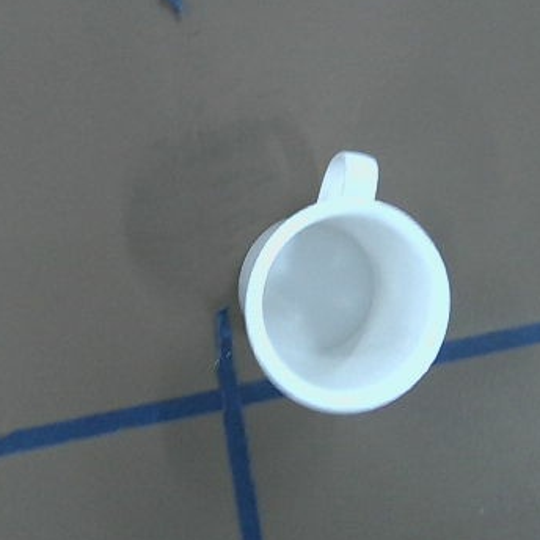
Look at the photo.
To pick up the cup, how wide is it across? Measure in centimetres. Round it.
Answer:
8
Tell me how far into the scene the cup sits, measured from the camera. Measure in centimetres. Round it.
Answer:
33
